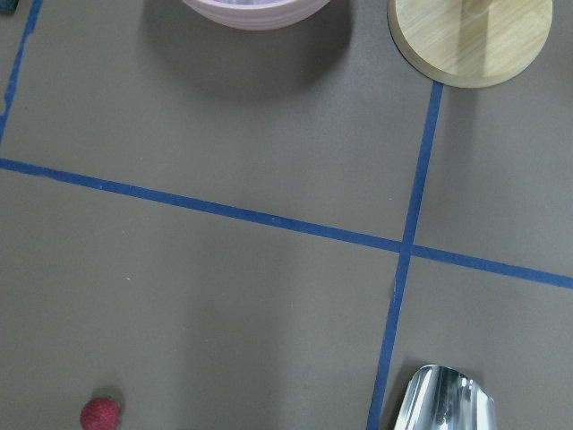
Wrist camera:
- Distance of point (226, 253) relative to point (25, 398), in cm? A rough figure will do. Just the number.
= 22
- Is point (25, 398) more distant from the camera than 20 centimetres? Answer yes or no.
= yes
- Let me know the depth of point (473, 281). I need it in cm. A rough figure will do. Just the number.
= 37
